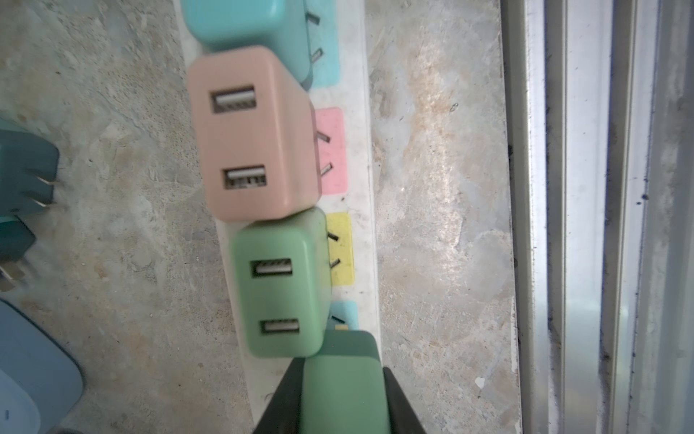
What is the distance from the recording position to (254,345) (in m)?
0.078

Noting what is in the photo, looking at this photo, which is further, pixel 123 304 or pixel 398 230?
pixel 123 304

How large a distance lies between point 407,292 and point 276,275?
10.5cm

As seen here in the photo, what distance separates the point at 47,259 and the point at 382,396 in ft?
0.741

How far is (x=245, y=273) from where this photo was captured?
7.2 cm

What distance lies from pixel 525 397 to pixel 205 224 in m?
0.237

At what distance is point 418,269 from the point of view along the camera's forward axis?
0.149 meters

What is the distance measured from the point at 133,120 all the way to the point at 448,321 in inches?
8.67

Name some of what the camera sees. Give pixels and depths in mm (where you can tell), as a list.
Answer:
- seated green adapter (279, 286): 72 mm
- plug (340, 401)
- pink adapter (251, 135): 62 mm
- light-blue socket (347, 314): 124 mm
- strip (366, 150): 107 mm
- teal adapter (244, 22): 58 mm

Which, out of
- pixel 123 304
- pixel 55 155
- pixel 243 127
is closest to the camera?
pixel 243 127

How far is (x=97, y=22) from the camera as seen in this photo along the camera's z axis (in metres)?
0.128

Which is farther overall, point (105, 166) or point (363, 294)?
point (105, 166)

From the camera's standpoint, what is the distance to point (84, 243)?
157 mm

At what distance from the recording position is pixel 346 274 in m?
0.119

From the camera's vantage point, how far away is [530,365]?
158 millimetres

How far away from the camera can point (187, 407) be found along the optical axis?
0.595ft

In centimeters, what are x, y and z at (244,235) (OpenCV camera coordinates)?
(-2.6, 0.1, 7.0)

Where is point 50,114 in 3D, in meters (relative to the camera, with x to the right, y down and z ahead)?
(-0.165, -0.064, 0.140)
